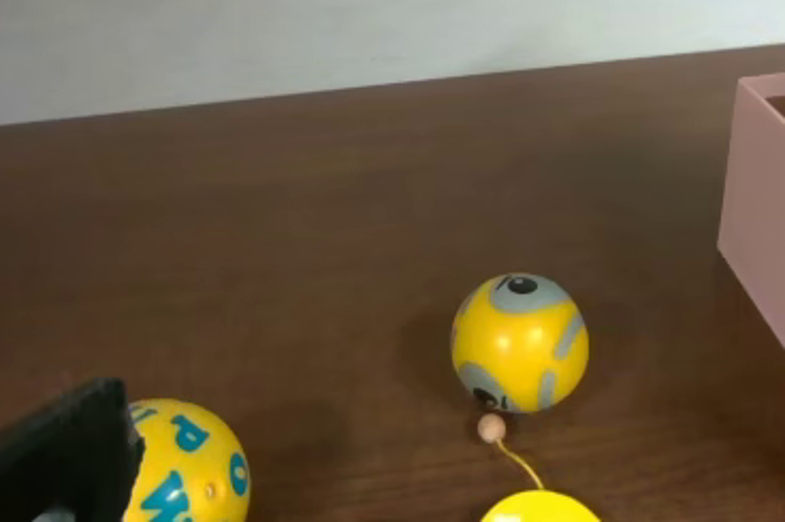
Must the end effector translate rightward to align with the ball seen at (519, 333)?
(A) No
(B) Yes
B

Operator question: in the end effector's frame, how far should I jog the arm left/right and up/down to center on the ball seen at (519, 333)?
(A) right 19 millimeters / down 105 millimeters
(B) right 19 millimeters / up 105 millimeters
A

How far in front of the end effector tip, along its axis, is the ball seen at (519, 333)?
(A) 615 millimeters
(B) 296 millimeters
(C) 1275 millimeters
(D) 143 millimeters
D

